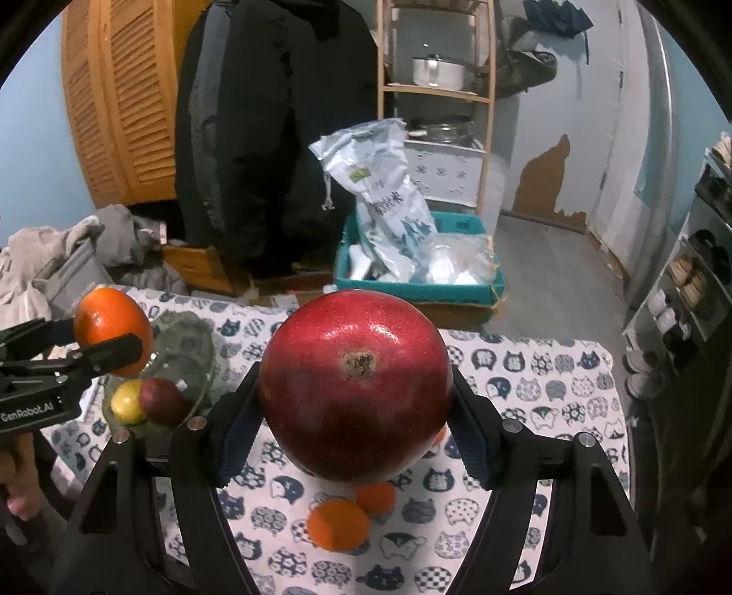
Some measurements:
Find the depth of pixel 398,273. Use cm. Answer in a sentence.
From where the picture was taken, pixel 398,273 is about 58.0 centimetres away.
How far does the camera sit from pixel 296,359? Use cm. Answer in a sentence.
The range from the camera to pixel 296,359 is 8.6 centimetres.
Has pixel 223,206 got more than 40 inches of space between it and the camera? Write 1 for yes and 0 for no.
0
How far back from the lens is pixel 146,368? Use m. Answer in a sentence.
The depth of pixel 146,368 is 0.391 metres.
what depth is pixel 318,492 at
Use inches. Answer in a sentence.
The distance between the lens and pixel 318,492 is 10.6 inches.
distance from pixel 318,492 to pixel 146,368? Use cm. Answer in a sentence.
Pixel 318,492 and pixel 146,368 sit about 36.4 centimetres from each other.
